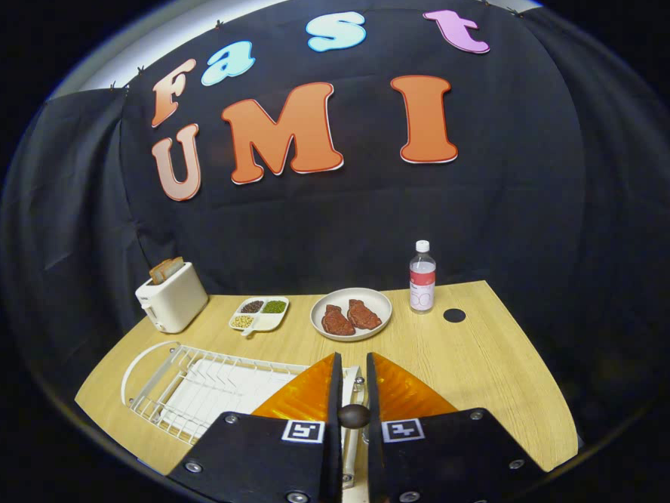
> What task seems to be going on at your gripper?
Holding a small, dark, round object
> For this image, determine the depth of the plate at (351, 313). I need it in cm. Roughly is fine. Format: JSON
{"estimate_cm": 55}
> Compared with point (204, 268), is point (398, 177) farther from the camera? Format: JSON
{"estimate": false}
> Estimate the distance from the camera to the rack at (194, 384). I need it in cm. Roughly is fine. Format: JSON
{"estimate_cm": 37}
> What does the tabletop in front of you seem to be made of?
The tabletop seems to be made of light-coloured wood.
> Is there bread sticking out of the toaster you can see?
Yes, browned bread is sticking out of the top of the white toaster.
